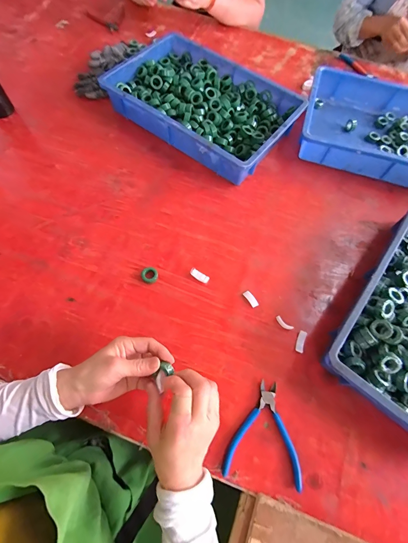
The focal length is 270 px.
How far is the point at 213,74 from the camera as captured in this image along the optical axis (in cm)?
70.4

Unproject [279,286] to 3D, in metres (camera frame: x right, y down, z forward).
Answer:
(0.151, 0.030, 0.538)

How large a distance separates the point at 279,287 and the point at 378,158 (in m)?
0.39

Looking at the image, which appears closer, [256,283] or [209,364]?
[209,364]

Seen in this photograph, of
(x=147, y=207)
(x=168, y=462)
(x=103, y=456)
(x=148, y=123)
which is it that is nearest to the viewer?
(x=168, y=462)

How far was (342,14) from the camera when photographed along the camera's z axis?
3.195 ft

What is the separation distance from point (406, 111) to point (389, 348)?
687 millimetres

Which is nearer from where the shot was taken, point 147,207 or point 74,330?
point 74,330

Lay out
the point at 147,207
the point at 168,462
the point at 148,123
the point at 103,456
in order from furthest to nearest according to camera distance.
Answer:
the point at 148,123, the point at 147,207, the point at 103,456, the point at 168,462

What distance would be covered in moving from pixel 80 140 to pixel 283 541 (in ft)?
2.85

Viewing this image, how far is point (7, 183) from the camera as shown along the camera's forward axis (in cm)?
59.3

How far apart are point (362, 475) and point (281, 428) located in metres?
0.14

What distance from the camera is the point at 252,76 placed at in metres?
0.71

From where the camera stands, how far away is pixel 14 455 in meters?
0.31

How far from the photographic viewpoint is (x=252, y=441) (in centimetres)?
42.8

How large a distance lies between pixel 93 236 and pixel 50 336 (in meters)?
0.21

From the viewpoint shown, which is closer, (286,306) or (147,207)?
(286,306)

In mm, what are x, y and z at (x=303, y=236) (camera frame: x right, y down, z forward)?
(215, -76, 584)

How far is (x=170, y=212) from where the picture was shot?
0.59 meters

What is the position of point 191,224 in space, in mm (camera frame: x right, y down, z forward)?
(-28, -103, 591)

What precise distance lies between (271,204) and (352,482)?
0.53 meters

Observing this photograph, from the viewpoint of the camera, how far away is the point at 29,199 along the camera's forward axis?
577 millimetres

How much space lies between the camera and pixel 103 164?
644mm
